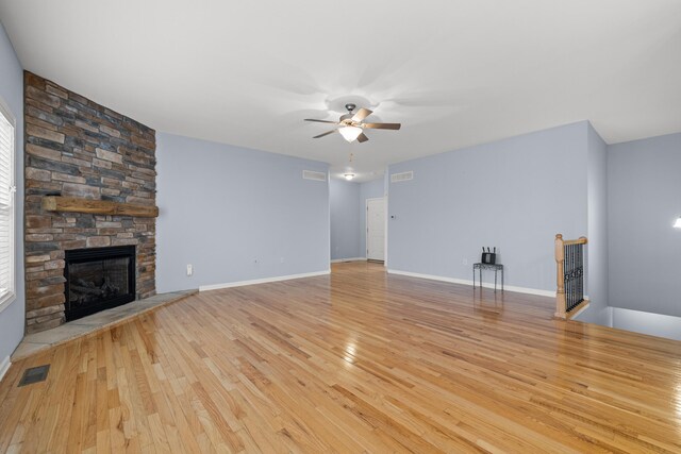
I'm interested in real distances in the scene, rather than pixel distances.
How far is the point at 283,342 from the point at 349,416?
1281mm

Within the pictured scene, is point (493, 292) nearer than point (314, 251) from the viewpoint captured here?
Yes

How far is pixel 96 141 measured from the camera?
12.5 feet

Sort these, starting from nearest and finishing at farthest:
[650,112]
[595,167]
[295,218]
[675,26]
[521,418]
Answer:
[521,418] → [675,26] → [650,112] → [595,167] → [295,218]

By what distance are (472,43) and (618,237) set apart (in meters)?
5.46

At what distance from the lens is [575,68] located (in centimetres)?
294

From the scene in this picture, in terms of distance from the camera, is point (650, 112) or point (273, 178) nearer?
point (650, 112)

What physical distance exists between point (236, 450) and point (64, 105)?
410 centimetres

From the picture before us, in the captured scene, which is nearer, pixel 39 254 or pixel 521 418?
pixel 521 418

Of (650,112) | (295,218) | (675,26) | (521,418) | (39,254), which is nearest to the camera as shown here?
(521,418)

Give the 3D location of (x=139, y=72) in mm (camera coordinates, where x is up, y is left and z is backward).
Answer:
(1576, 2048, -3025)

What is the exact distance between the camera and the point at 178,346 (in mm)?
2826

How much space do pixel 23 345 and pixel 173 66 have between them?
2.96 meters

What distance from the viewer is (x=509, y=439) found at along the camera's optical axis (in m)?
1.56

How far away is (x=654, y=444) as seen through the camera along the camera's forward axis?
152 centimetres

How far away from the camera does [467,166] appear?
5.85 m

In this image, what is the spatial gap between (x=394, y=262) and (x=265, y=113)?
4597 mm

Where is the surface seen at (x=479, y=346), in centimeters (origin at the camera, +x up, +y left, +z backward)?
(-112, -131, -279)

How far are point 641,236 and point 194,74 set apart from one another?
7.51 metres

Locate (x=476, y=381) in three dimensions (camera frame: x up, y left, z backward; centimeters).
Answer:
(-112, -98, -215)

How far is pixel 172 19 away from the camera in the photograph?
89.0 inches

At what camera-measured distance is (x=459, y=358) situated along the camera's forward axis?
252cm

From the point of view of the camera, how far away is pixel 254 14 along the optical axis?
2203 mm
